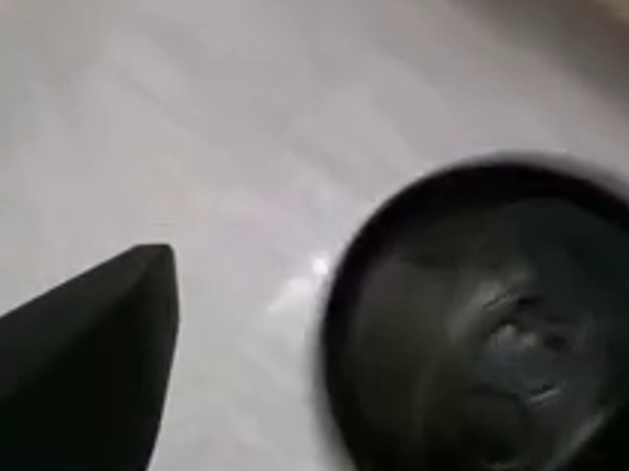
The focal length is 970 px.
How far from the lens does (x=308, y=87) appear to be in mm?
313

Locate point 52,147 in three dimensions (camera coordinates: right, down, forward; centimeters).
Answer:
(-8.2, -2.8, 31.0)

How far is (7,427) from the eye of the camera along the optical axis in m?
0.072

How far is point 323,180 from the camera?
300 mm

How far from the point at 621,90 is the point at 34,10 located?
19.9cm

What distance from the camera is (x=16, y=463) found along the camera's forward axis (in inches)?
2.91

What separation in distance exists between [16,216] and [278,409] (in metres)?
0.101

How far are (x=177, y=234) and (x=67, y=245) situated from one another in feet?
0.108

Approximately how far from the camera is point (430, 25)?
1.046ft

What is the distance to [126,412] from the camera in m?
0.095

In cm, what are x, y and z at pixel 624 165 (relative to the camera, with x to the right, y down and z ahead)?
(9.7, -2.2, 29.5)

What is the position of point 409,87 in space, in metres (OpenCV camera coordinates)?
(0.031, -0.048, 0.310)

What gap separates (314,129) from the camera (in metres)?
0.307

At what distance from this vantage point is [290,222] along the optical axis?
0.970 feet

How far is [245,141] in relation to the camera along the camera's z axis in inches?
12.07
